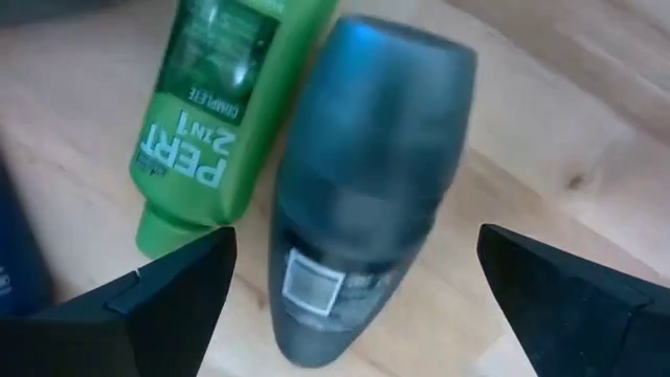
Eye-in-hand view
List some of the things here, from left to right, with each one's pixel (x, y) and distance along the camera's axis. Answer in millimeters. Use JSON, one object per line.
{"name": "green shampoo bottle", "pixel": [228, 73], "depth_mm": 84}
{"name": "dark gray object", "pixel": [377, 132], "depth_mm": 81}

